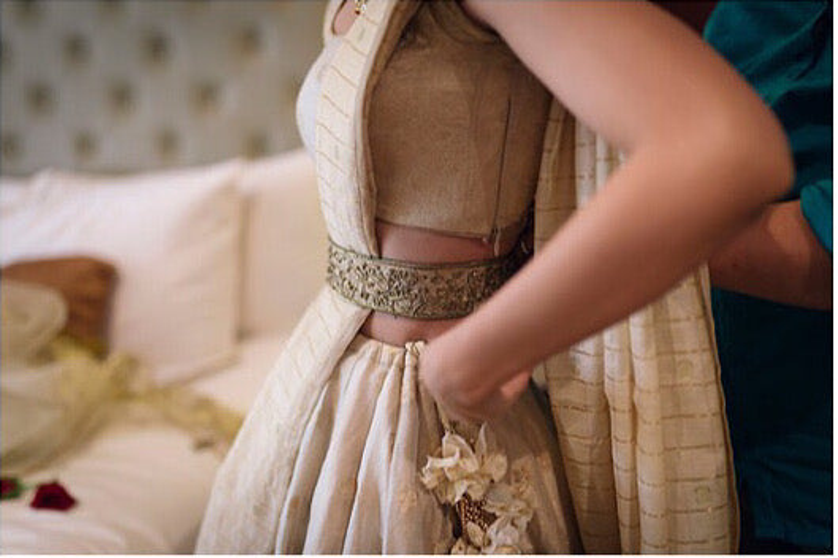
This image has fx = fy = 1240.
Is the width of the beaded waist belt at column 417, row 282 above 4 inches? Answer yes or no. no
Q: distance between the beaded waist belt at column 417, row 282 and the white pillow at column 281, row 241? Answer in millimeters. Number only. 1289
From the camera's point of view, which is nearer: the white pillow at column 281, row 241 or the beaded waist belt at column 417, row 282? beaded waist belt
